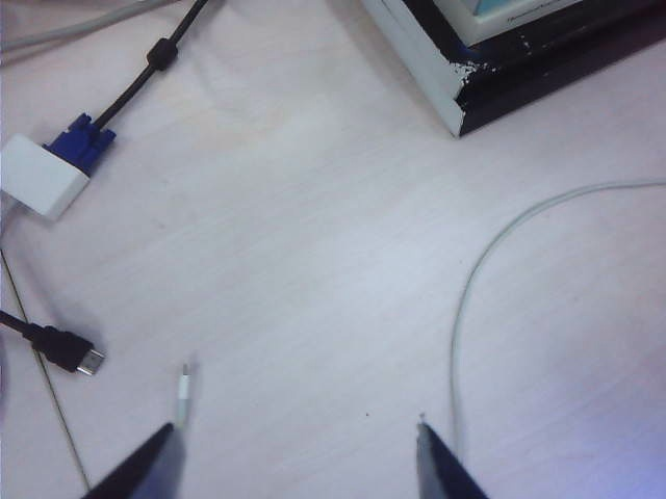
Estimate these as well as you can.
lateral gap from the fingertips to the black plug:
Left 0.158 m
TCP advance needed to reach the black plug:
0.156 m
